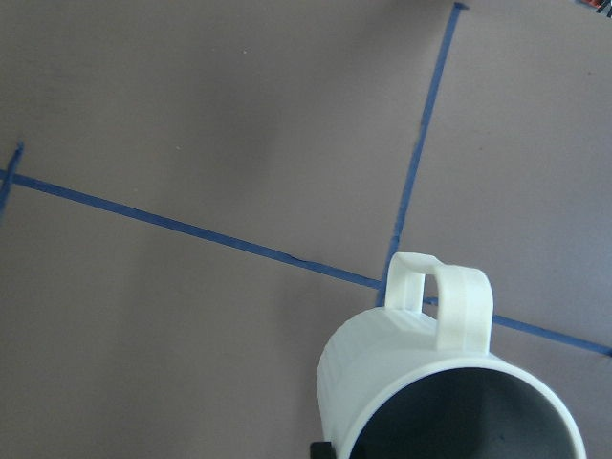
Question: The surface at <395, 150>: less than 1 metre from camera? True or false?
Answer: True

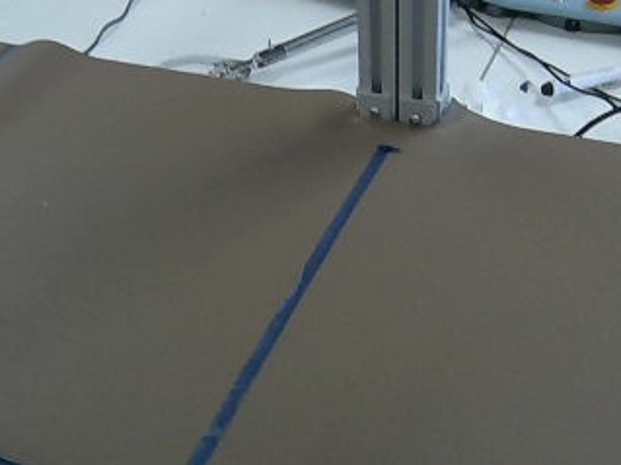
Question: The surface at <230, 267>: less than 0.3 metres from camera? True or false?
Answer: False

